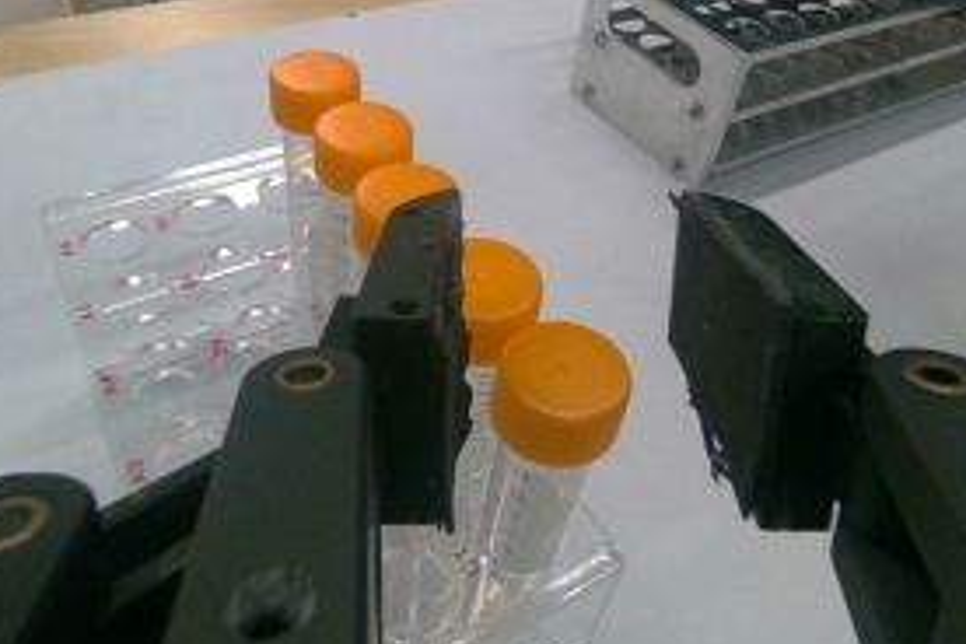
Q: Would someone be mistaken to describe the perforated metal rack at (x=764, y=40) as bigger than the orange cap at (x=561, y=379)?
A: No
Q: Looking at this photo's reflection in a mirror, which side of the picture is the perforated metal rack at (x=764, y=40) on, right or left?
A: Left
